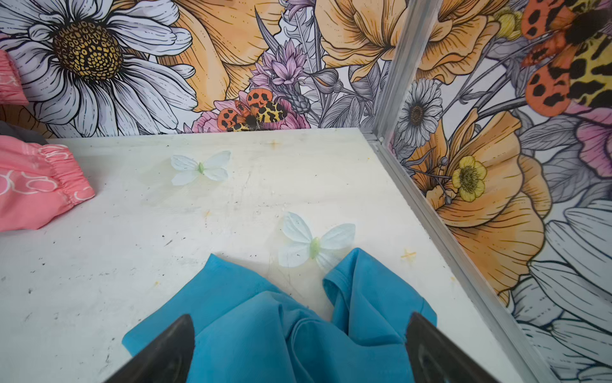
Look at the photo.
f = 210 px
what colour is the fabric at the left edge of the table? coral pink
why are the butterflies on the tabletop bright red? They aren't red, they're a pale whitish green.
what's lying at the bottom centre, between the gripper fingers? It's a crumpled blue cloth.
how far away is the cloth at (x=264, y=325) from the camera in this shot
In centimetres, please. ~14.5 centimetres
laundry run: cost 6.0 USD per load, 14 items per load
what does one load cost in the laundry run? One load costs 6.0 USD.
